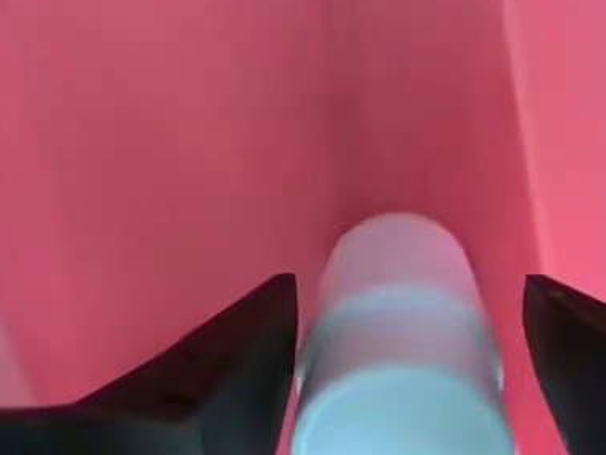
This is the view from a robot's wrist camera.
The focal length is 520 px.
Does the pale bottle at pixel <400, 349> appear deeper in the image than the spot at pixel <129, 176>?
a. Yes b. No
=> b. No
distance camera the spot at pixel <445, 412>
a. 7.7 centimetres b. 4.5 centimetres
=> a. 7.7 centimetres
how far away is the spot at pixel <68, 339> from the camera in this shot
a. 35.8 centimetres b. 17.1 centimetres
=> b. 17.1 centimetres
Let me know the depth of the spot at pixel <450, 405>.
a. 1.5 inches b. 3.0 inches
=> b. 3.0 inches
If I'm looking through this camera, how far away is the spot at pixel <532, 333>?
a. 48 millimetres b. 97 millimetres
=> b. 97 millimetres
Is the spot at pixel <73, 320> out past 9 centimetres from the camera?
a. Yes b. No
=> a. Yes
